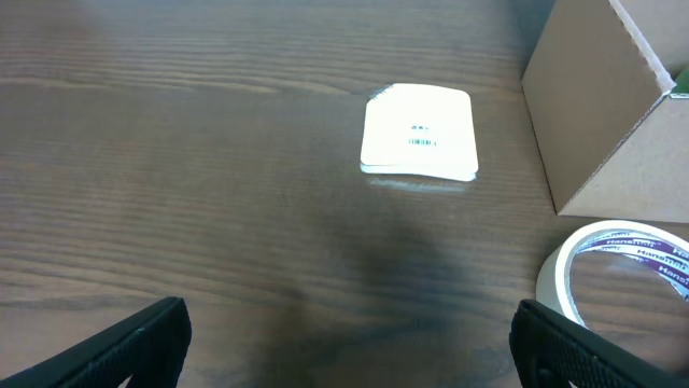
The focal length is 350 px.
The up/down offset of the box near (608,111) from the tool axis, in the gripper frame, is 3.3 cm up.
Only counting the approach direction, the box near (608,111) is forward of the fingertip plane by 10.6 cm.
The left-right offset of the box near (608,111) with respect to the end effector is 13.4 cm to the right.
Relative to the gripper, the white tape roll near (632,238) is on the right.
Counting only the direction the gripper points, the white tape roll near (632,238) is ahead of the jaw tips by 9.1 cm.
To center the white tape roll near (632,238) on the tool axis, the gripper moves 15.9 cm to the right and 3.4 cm down.
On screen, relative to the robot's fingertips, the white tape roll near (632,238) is higher.
